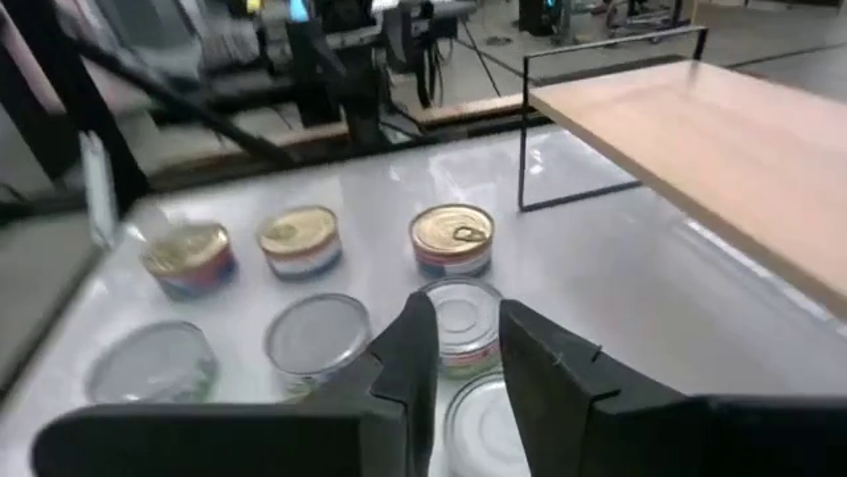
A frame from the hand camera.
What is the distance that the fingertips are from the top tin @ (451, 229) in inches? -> The top tin @ (451, 229) is 12.9 in away.
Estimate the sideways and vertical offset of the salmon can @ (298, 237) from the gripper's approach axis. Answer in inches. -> You'd move 5.9 in left and 4.0 in down.
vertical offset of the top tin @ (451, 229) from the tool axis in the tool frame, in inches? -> The gripper should go 3.4 in down.
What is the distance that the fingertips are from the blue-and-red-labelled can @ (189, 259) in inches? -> The blue-and-red-labelled can @ (189, 259) is 16.5 in away.
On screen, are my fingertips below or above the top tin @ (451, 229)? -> The fingertips appear below the top tin @ (451, 229) in the photo.
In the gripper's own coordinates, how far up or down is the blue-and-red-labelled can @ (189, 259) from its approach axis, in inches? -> You'd move 4.6 in down.
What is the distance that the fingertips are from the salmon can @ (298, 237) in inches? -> The salmon can @ (298, 237) is 14.8 in away.
